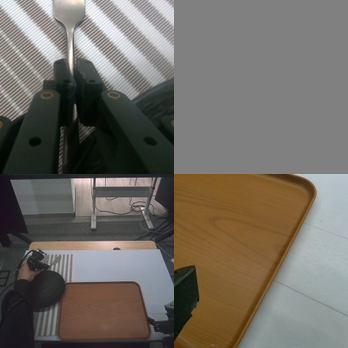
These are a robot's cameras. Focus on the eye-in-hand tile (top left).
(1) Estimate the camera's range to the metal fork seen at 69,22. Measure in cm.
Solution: 10.4
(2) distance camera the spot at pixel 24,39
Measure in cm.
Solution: 10.6
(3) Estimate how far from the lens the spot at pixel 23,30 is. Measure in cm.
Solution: 10.7
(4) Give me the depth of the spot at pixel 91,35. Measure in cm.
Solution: 11.6
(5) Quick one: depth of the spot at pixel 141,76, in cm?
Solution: 11.9
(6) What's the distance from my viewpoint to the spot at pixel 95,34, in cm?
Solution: 11.7
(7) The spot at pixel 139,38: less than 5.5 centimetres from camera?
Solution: no
